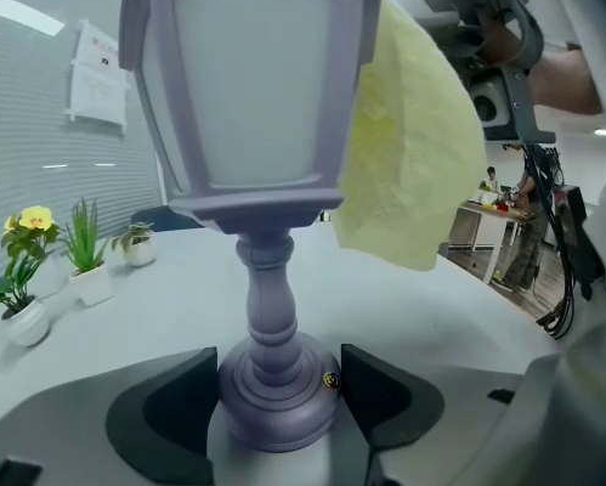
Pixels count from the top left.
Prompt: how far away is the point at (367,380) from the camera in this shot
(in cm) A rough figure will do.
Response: 6

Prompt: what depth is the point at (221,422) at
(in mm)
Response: 63

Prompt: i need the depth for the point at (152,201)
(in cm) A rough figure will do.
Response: 84

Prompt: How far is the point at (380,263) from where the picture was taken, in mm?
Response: 274

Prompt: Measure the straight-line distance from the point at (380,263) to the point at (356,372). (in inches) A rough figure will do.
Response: 9

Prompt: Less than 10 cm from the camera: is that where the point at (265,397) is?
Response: yes

